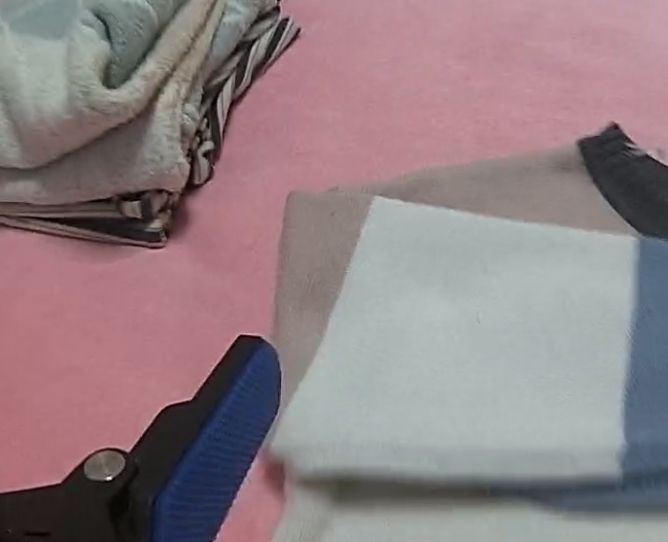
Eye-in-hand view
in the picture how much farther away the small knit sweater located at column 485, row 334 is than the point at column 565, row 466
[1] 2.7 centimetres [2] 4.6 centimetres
[2] 4.6 centimetres
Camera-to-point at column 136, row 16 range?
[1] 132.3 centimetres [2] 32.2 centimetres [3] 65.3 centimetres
[2] 32.2 centimetres
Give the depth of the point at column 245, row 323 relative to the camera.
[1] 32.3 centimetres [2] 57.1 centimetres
[1] 32.3 centimetres
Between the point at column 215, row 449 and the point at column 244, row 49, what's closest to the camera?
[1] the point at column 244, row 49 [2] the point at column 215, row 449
[2] the point at column 215, row 449
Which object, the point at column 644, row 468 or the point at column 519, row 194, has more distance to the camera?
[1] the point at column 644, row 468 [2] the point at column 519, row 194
[2] the point at column 519, row 194
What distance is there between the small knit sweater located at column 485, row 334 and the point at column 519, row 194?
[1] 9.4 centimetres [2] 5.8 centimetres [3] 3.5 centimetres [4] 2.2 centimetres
[1] 9.4 centimetres
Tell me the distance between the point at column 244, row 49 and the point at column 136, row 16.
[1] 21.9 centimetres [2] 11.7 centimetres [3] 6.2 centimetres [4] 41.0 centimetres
[2] 11.7 centimetres
